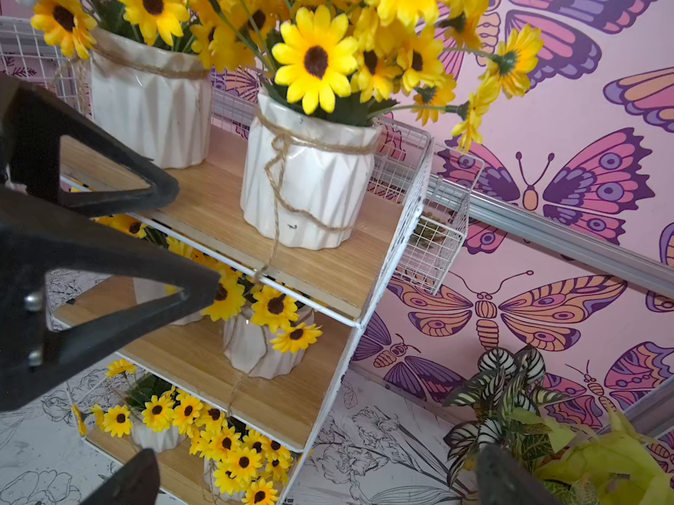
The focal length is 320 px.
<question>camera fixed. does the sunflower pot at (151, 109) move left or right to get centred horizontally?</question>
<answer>right</answer>
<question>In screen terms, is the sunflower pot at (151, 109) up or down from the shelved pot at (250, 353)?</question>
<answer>up</answer>
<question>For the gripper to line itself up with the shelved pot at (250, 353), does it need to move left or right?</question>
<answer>left</answer>
